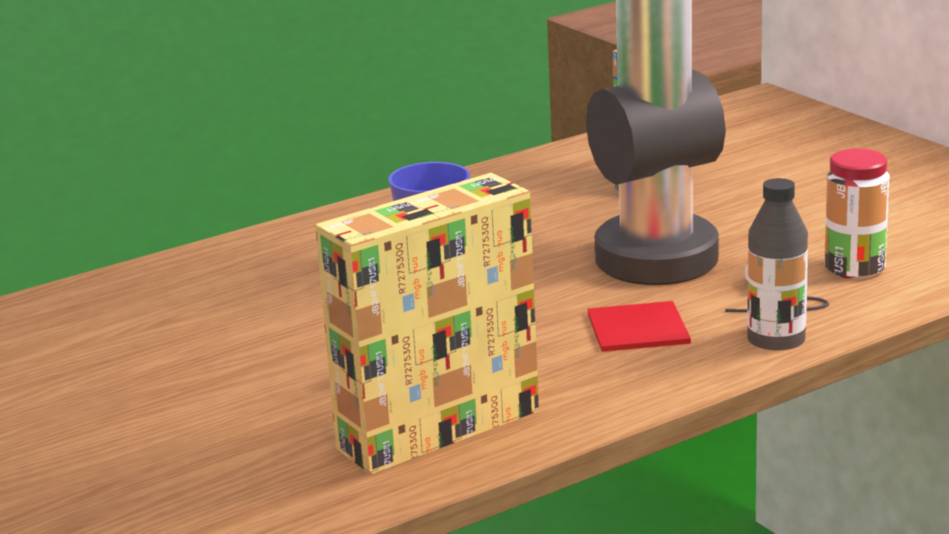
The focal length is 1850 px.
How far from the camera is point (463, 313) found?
5.329 ft

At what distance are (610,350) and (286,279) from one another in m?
0.40

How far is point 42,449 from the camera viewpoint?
5.565 feet

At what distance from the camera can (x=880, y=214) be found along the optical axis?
191.3 centimetres

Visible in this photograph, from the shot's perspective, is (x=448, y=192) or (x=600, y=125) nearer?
(x=448, y=192)

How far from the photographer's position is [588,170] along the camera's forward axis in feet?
7.44

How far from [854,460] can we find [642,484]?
45.0cm

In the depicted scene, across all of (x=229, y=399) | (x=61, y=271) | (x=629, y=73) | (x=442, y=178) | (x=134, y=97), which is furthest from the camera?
(x=134, y=97)

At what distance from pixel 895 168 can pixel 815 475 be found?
2.036ft

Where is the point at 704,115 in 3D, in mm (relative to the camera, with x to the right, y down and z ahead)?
(238, -157, 1914)

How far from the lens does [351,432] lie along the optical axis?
163.1 centimetres

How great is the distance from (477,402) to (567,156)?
71.0cm

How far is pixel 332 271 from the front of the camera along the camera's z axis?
1.57 meters

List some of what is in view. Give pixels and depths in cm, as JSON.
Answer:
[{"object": "jar", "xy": [856, 213], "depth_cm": 190.6}, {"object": "tile", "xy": [638, 326], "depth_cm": 185.2}]

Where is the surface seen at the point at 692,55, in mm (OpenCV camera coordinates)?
(359, -347, 3048)

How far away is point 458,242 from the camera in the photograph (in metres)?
1.60

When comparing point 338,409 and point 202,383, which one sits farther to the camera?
point 202,383

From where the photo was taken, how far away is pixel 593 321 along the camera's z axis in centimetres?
186.8
